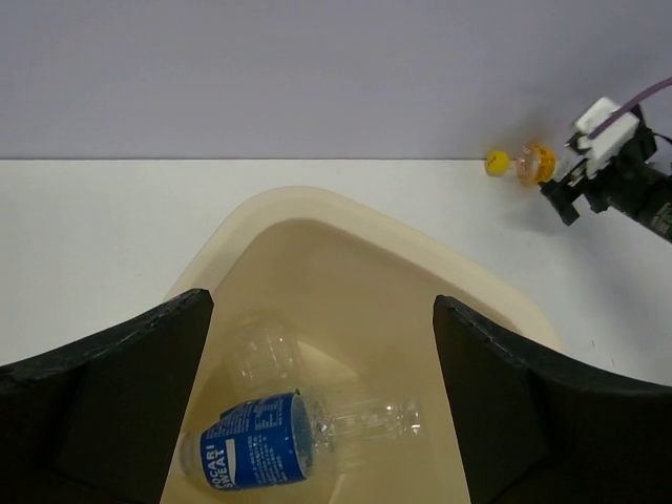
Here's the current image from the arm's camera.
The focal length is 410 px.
Question: Distance to the spot at (328,340) exceeds distance to the spot at (23,415) by how much?
1) 35.1cm 2) 18.9cm
Answer: 1

Question: Measure how much further back the spot at (168,147) is relative to the spot at (450,343).
1) 18.4cm 2) 34.3cm 3) 64.1cm 4) 119.5cm
Answer: 2

Question: What's the length of the vector from the spot at (586,366) to the spot at (450,343)?
1) 2.7cm 2) 8.1cm 3) 4.6cm
Answer: 3

Question: What distance is there between the spot at (168,147) and the spot at (23,415)?
1) 18.6cm 2) 29.1cm 3) 45.6cm
Answer: 3

Question: camera to the spot at (586,366) distance pls
1) 37.3cm 2) 17.6cm 3) 8.3cm
Answer: 3

